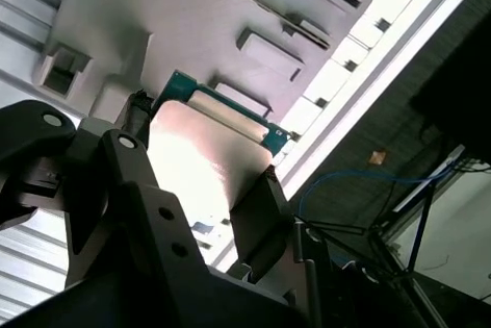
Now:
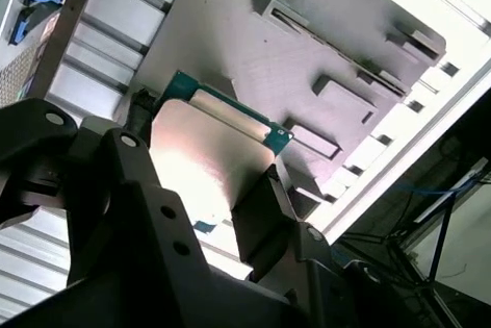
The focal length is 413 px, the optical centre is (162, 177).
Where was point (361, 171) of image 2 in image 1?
[298, 136]
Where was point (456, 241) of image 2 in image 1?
[438, 232]
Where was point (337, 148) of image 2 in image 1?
[267, 109]
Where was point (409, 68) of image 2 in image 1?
[336, 21]
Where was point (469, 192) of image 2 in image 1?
[450, 181]
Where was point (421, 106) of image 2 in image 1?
[355, 65]
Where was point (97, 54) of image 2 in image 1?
[9, 8]
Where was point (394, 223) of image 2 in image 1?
[376, 214]
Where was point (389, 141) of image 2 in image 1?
[325, 103]
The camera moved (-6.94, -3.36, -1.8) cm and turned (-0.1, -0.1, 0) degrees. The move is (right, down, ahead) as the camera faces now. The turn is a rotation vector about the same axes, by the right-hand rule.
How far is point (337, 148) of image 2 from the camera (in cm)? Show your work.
In image 1: (267, 109)
Lens distortion: small
Without the rotation = (267, 109) rotated by (0.1, 0.1, 0) degrees = (268, 108)
Shift in x = 268 - 337 = -69 px
Pixels from centre = 268 - 162 = 106 px
Depth = (focal length × move right - pixels from centre × move ahead) / shift = (413 × (-6.94) - 106 × (-1.8)) / (-69) = (-2866.22 - (-190.8)) / (-69) = -2675.42 / (-69) = 38.8 cm
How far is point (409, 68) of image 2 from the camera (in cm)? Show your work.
In image 1: (336, 21)
Lens distortion: small
Without the rotation = (336, 21) rotated by (0.1, 0.1, 0) degrees = (337, 20)
Shift in x = 337 - 409 = -72 px
Pixels from centre = 337 - 162 = 175 px
Depth = (focal length × move right - pixels from centre × move ahead) / shift = (413 × (-6.94) - 175 × (-1.8)) / (-72) = (-2866.22 - (-315)) / (-72) = -2551.22 / (-72) = 35.4 cm
